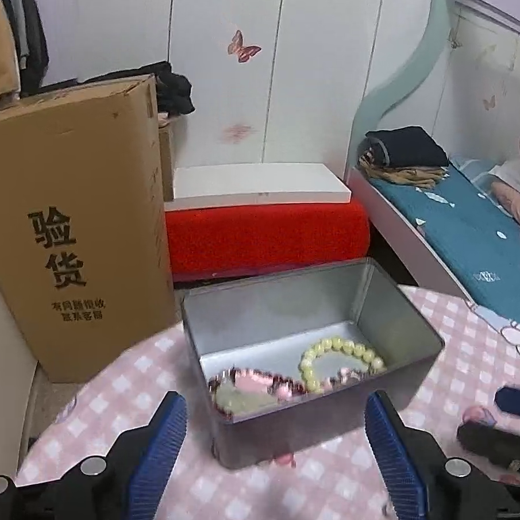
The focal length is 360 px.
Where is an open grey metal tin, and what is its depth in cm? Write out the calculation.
Pixel: (397, 319)
Opposite edges: (289, 271), (338, 436)
Span in pixels = √((338 - 289)² + (436 - 271)²) = 172 px
Real span ≈ 11.5 cm
Depth = focal length × real span / span in pixels = 360 × 11.5 / 172 = 24.1 cm
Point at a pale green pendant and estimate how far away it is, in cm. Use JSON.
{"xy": [242, 400], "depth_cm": 23.7}
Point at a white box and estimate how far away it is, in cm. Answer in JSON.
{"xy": [258, 184], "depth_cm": 125.6}
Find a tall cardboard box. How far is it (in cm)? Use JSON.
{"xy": [64, 222], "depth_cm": 66.4}
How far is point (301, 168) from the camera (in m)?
1.417
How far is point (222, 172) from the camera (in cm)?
133.3
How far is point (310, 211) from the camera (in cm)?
123.4
